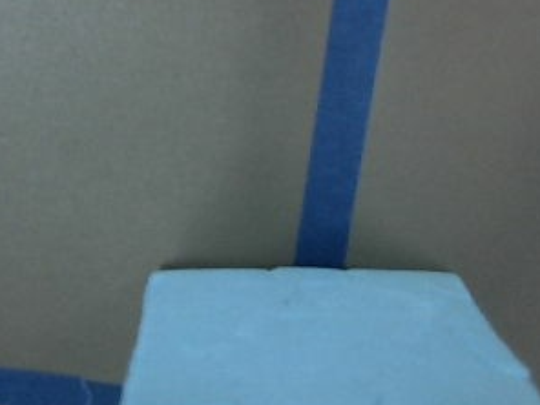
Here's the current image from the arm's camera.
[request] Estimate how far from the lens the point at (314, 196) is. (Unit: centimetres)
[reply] 16.9 cm.
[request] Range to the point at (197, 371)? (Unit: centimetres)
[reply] 12.9 cm.
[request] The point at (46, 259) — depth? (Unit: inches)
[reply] 6.9 in.
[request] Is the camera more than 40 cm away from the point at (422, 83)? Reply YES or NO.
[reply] NO.
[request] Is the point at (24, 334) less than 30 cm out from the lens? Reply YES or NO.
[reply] YES.
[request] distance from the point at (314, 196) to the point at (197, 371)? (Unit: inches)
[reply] 2.1 in.
